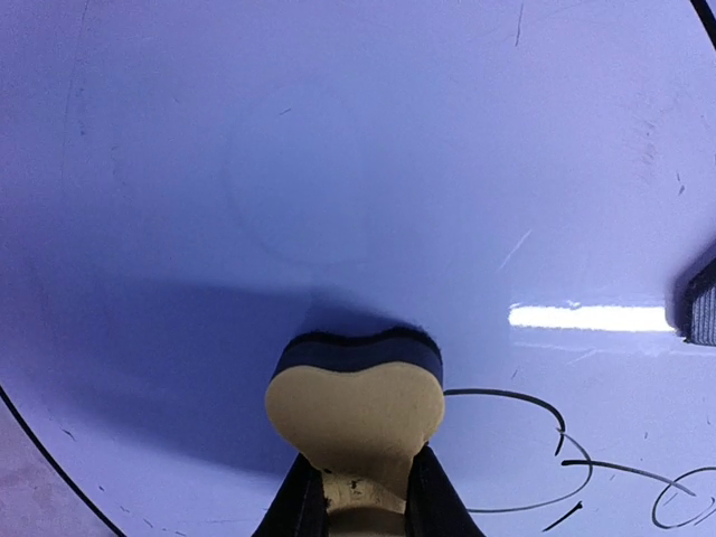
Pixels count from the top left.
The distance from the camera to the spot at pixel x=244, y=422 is 0.098 m.
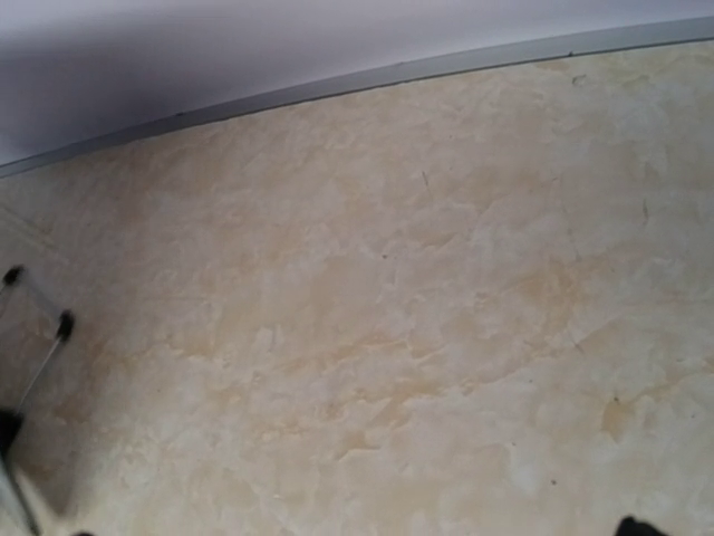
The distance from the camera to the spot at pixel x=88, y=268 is 0.494 m.
